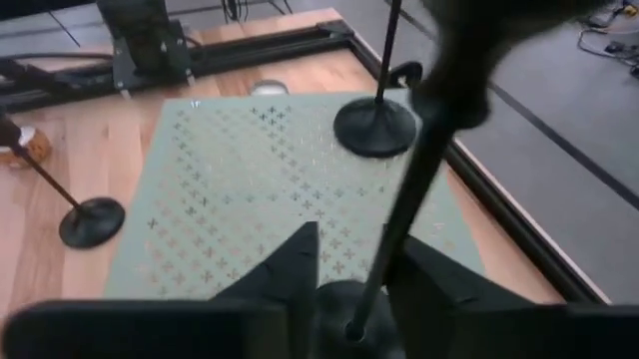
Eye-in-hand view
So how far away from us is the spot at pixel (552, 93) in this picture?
213.0cm
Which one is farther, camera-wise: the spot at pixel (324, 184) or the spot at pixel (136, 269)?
The spot at pixel (324, 184)
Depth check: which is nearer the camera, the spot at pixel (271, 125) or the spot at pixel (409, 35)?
The spot at pixel (271, 125)
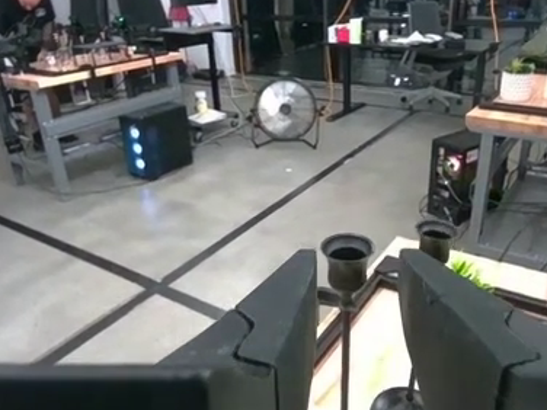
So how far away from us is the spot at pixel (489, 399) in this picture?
6.1cm
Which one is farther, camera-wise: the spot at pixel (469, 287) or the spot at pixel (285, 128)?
The spot at pixel (285, 128)
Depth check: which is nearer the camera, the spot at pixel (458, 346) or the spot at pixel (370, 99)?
The spot at pixel (458, 346)
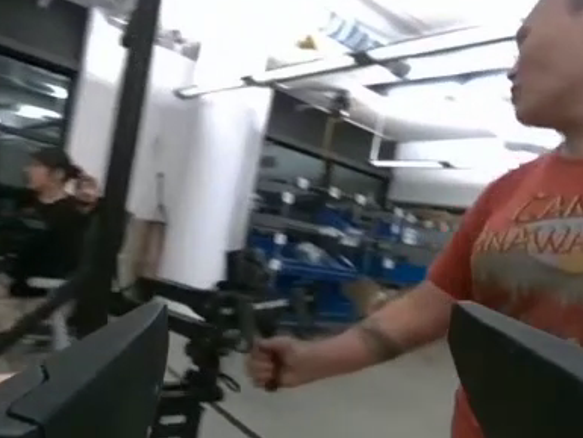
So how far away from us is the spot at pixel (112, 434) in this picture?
7.5cm
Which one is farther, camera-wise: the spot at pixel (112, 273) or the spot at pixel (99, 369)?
The spot at pixel (112, 273)
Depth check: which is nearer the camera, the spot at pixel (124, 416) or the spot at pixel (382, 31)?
The spot at pixel (124, 416)
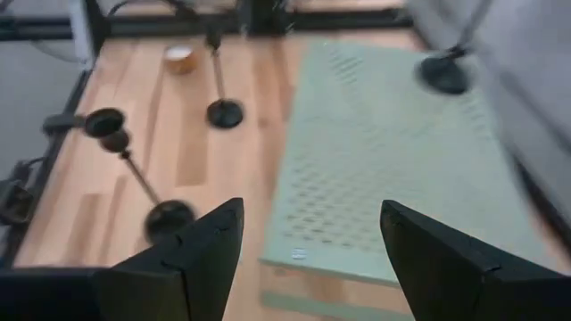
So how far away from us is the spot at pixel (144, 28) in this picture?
65.4cm
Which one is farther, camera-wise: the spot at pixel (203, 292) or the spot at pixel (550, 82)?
The spot at pixel (550, 82)
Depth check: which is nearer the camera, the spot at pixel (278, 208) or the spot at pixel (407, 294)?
The spot at pixel (407, 294)
